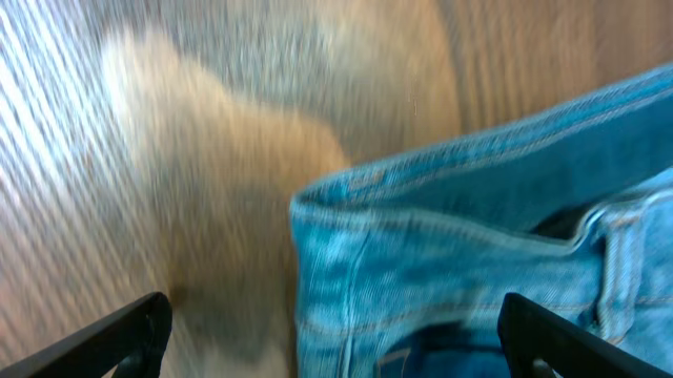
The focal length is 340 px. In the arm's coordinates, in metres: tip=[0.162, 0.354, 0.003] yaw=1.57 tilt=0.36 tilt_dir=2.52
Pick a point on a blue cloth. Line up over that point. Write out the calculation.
Blue cloth: at (522, 209)
Where the gripper would land: (328, 295)
Error right in the image ≈ 0.068 m
Error up in the image ≈ 0.024 m
Image right, in the arm's axes = (cos(yaw), sin(yaw)) = (cos(1.57), sin(1.57)) = (0.001, 1.000)
Image up, in the arm's axes = (-sin(yaw), cos(yaw)) = (-1.000, 0.001)
Move = error right × image right + error up × image up = 0.068 × (0.001, 1.000) + 0.024 × (-1.000, 0.001) = (-0.024, 0.068) m
Goal = tip + move = (0.162, 0.354) + (-0.024, 0.068) = (0.138, 0.422) m
Length of the move = √((-0.024)² + 0.068²) = 0.072 m
Lined up before moving (within 0.02 m)? 0.072 ≥ 0.02, so no
